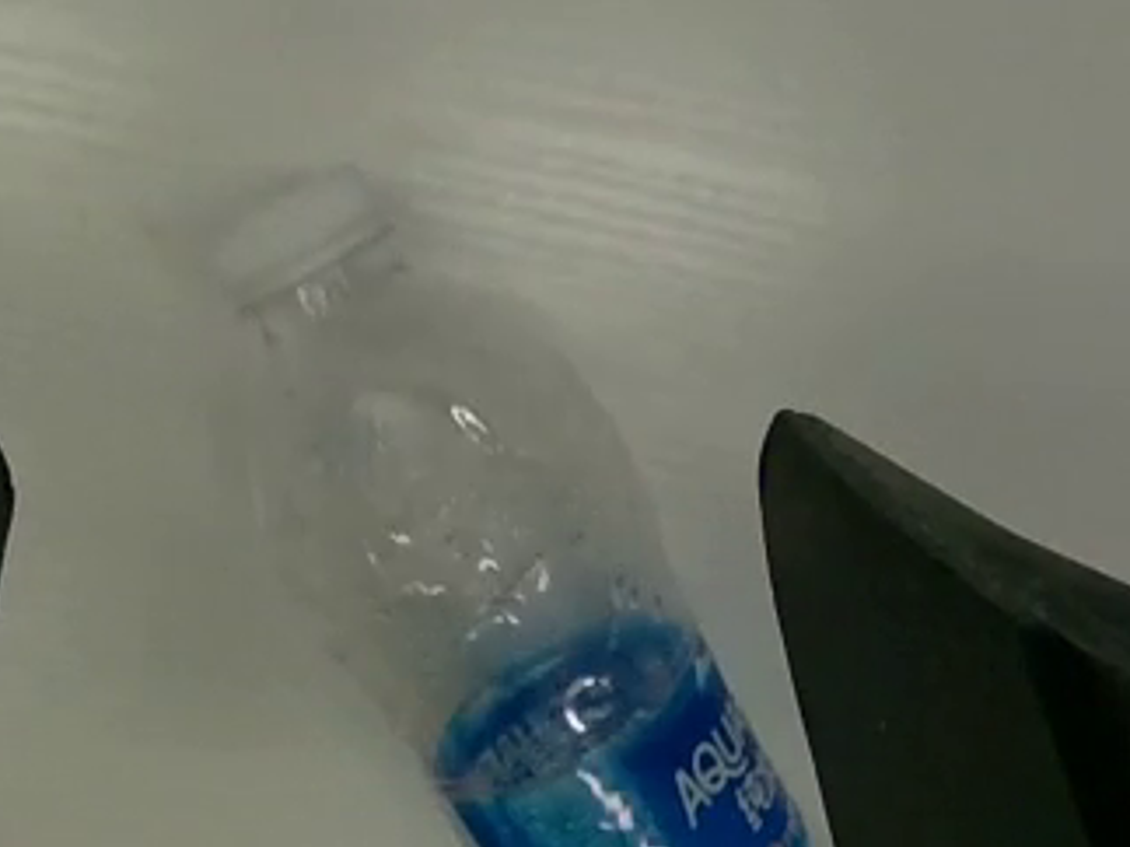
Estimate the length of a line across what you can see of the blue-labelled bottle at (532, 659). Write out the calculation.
Physical size ≈ 6.3 cm
Opposite edges: (411, 737), (665, 575)
Size in the image = sqrt((665 - 411)^2 + (737 - 575)^2) = 301 px
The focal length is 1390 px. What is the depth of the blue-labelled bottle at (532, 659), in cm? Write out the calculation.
Distance from the camera = focal length * physical size / size in the image = 1390 * 6.3 / 301 = 29.1 cm
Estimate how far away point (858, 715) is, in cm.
11.8
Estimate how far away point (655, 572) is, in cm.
29.1
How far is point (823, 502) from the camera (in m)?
0.128
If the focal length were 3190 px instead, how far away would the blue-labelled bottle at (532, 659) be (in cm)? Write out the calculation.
Distance from the camera = focal length * physical size / size in the image = 3190 * 6.3 / 301 = 66.8 cm
